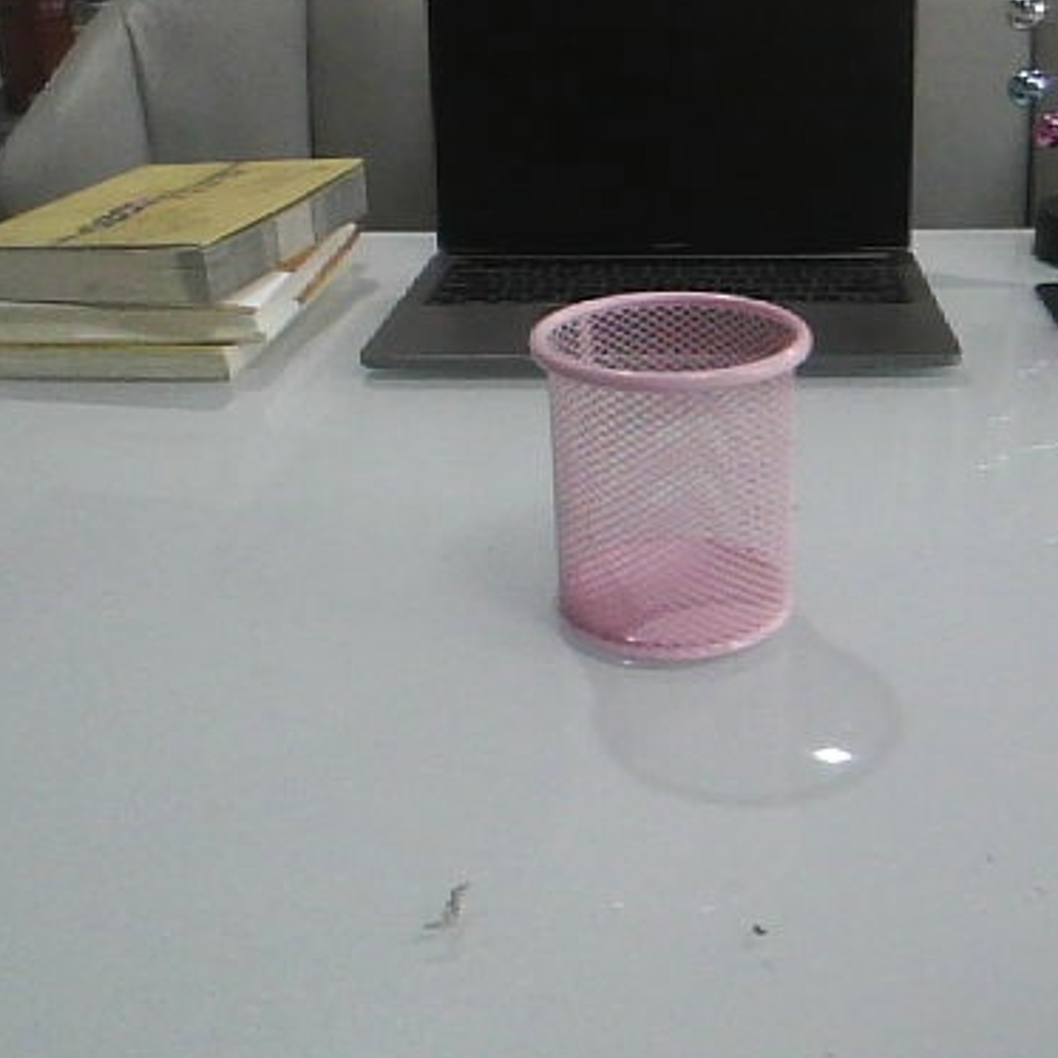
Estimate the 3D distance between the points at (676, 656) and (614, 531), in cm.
4.7
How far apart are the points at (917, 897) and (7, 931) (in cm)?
22.5
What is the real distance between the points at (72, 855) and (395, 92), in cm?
97.6
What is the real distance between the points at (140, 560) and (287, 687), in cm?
12.1
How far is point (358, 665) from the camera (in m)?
0.454
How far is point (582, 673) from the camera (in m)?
0.452
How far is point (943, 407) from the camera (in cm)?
67.1
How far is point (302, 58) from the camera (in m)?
1.249
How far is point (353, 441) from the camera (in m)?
0.632
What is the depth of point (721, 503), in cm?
43.0
